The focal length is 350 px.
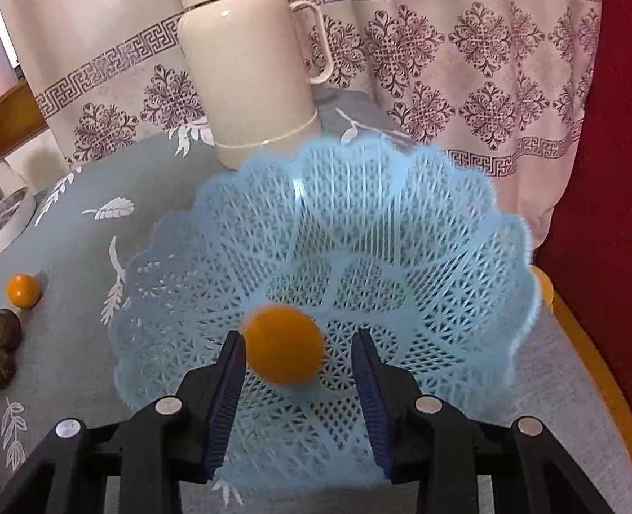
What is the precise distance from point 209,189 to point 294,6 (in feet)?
0.731

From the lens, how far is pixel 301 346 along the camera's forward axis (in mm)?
160

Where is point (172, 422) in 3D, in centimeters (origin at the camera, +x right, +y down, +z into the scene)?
(-3.3, 3.9, 6.9)

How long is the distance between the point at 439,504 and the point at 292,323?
0.116 m

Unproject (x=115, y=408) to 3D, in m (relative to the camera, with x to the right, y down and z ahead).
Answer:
(-0.124, 0.096, 0.177)

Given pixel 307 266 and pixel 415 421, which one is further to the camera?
pixel 307 266

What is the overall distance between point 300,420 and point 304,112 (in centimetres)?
29.8

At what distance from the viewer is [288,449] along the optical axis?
0.129 meters

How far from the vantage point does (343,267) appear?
0.226 m

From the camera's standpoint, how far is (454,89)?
604 mm

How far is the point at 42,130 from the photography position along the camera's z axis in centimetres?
50.8

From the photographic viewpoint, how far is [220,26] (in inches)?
10.23

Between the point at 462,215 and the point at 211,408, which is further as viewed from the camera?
the point at 462,215

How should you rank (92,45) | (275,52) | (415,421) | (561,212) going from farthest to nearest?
(561,212), (92,45), (275,52), (415,421)

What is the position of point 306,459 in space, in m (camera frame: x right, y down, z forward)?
(-0.003, 0.078, 0.117)

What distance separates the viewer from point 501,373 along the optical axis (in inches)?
4.15

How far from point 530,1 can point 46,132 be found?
1.031 meters

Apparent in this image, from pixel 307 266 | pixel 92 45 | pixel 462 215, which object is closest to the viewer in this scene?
pixel 462 215

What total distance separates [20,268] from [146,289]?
1.018 ft

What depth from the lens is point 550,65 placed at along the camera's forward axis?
550mm

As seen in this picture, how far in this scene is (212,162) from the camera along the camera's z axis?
39.2 centimetres

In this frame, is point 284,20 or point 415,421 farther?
point 284,20

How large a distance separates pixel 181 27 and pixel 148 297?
271mm
